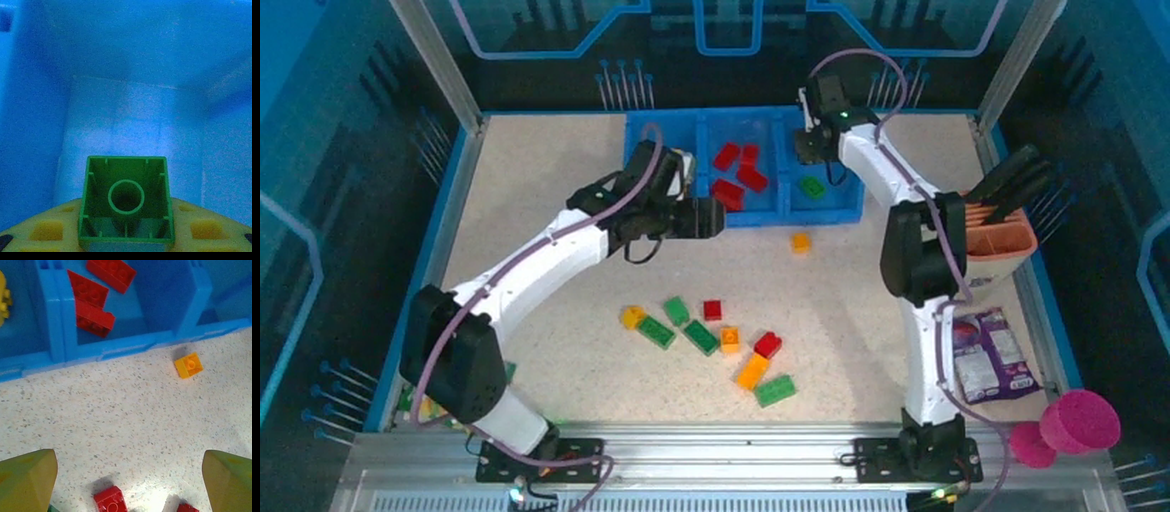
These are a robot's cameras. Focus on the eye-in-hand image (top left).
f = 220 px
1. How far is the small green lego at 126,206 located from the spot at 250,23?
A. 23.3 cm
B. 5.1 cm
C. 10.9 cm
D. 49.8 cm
C
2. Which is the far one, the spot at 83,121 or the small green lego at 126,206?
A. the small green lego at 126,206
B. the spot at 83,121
B
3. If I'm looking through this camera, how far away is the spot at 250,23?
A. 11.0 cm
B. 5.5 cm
A
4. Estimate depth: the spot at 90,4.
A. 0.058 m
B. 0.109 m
B
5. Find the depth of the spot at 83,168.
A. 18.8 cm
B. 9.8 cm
A
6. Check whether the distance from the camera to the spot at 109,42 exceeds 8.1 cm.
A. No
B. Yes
B
